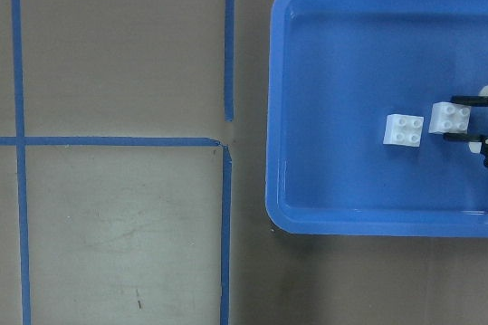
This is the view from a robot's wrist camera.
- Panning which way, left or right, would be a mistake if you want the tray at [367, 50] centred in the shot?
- Left.
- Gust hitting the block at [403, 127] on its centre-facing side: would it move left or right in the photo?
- Right.
